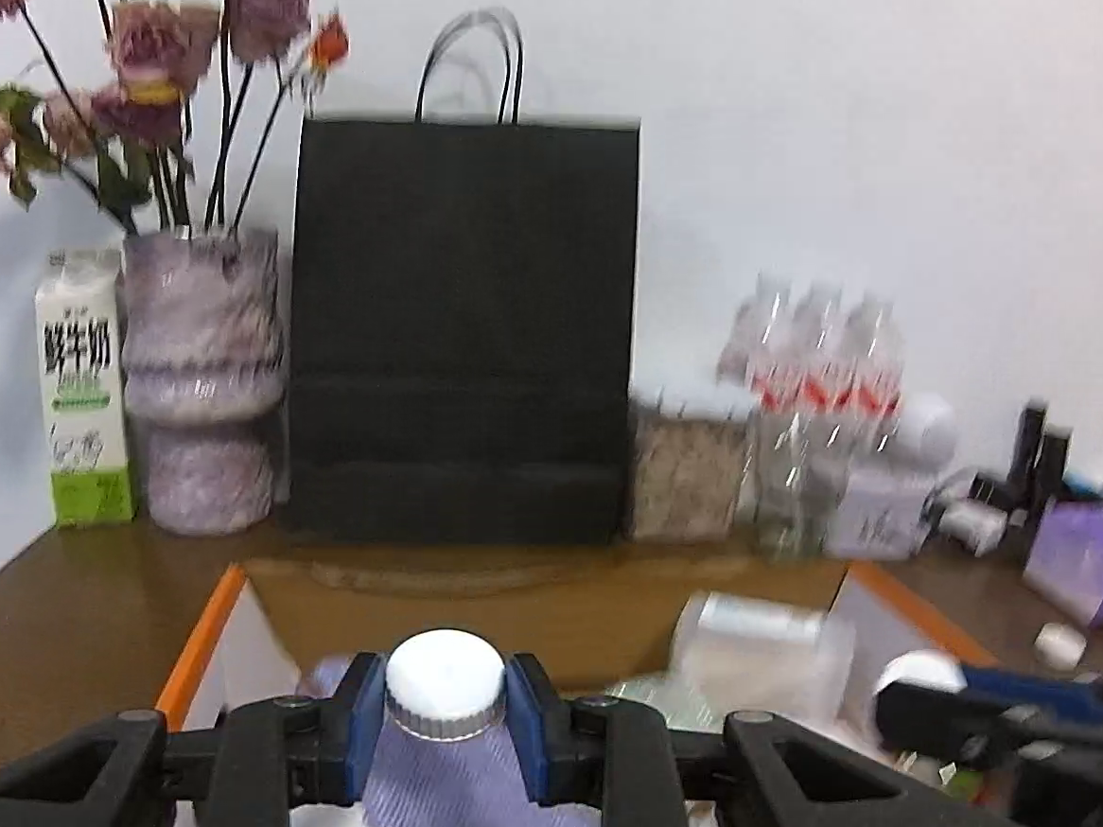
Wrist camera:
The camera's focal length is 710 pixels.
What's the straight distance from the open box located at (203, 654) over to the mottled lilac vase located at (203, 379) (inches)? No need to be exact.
12 inches.
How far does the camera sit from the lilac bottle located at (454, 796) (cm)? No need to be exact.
21 centimeters.
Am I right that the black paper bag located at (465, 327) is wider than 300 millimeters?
Nope.
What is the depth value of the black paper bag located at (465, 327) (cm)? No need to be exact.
51 centimeters.
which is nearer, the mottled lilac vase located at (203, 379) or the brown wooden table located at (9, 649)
The brown wooden table.
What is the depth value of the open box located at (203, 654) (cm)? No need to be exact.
26 centimeters.
